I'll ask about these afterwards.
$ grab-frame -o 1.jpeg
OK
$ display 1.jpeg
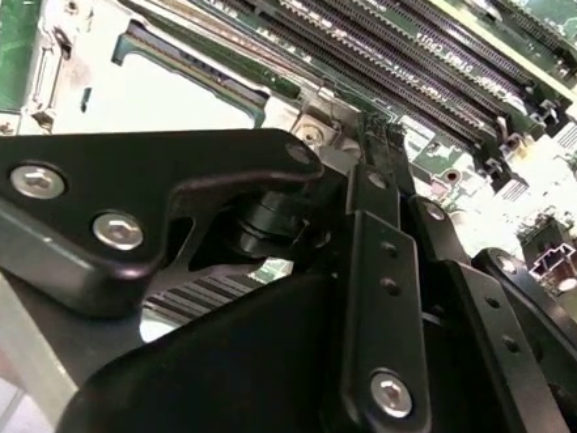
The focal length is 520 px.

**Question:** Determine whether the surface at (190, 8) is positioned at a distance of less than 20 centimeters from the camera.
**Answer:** Yep

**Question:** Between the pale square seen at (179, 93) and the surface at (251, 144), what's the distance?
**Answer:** About 4.5 centimeters

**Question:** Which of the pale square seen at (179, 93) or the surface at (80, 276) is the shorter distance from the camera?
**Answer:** The surface at (80, 276)

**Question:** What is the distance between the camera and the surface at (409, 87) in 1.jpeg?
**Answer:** About 14.1 centimeters

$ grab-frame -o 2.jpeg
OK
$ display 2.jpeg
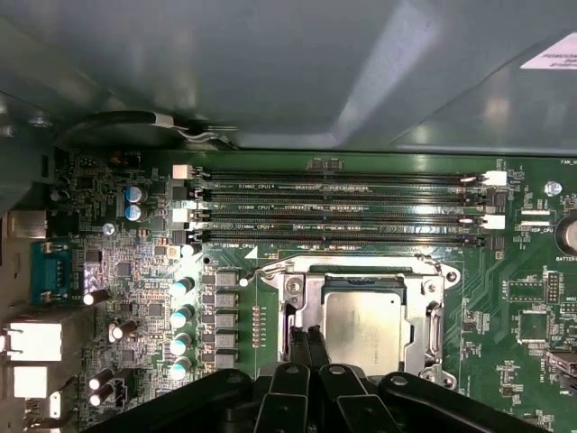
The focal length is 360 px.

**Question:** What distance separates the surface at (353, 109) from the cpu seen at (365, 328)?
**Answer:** About 10.9 centimeters

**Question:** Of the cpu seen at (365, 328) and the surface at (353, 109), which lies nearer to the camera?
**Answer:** The surface at (353, 109)

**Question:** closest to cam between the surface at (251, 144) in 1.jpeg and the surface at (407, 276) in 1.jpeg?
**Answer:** The surface at (407, 276) in 1.jpeg

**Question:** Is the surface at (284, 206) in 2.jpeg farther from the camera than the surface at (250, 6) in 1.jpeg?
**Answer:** Yep

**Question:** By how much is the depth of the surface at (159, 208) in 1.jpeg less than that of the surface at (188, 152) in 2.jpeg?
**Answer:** 10.0 centimeters

